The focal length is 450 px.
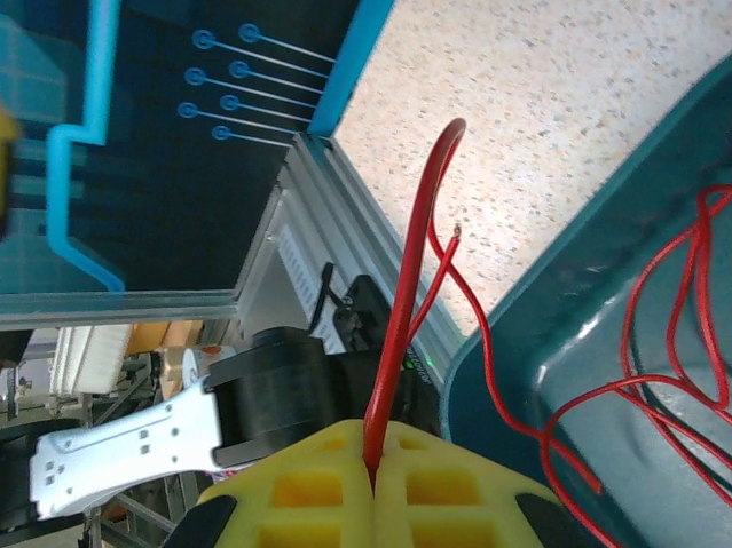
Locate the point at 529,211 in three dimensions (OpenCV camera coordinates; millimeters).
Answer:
(102, -39, 279)

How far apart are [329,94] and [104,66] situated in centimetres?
21.5

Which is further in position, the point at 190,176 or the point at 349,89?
the point at 190,176

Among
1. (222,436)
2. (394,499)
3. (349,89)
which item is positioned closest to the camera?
(394,499)

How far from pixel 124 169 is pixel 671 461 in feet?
1.70

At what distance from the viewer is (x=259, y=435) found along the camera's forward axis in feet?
0.88

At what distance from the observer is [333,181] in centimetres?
46.8

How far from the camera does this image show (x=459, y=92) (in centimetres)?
32.6

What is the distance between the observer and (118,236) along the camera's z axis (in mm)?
527

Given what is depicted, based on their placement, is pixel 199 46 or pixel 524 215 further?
pixel 199 46

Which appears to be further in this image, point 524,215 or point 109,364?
point 109,364

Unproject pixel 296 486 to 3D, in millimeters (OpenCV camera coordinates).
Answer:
(-11, 34, 71)

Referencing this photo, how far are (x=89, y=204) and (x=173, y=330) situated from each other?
1.297 feet

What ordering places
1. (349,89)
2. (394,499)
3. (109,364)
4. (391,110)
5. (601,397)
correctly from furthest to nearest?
(109,364), (349,89), (391,110), (601,397), (394,499)

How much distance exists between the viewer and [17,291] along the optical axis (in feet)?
1.72

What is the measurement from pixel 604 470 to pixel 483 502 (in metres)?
0.22

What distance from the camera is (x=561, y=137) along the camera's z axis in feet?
0.86

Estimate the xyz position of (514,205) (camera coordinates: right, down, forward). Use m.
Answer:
(0.096, -0.044, 0.288)

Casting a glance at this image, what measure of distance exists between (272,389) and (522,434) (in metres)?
0.15

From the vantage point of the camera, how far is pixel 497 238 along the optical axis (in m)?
0.30

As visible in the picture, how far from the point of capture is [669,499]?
0.689 ft

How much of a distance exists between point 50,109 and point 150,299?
278 mm

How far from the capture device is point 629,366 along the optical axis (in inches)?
8.89
